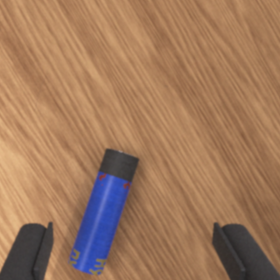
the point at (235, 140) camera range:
9.5 inches
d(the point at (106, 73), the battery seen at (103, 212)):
3.4 inches
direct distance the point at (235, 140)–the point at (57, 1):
5.7 inches
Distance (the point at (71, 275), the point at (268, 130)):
6.3 inches
